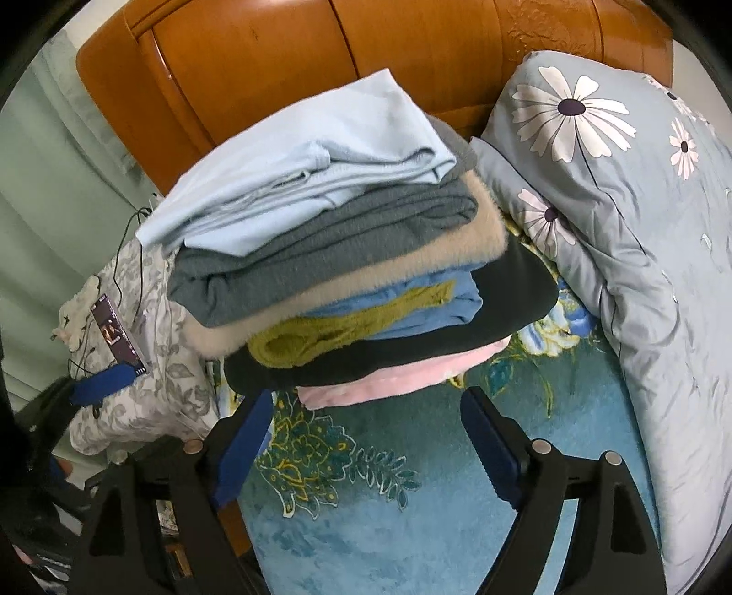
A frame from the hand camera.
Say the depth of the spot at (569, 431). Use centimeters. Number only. 30.2
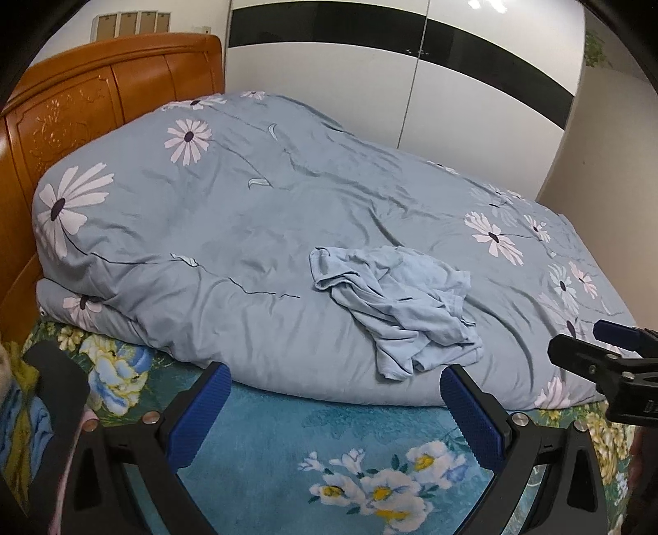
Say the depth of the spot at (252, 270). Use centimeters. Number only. 42.9
